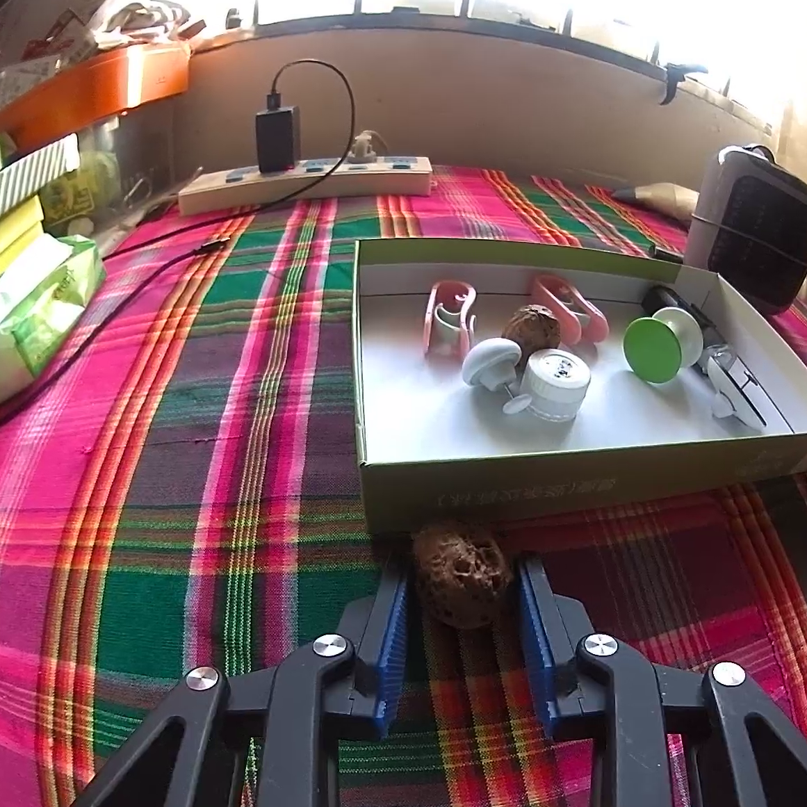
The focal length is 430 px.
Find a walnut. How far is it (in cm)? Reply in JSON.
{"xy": [459, 571], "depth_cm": 10.5}
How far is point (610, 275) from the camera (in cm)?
23.3
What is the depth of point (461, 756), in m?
0.095
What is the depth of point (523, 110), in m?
0.438
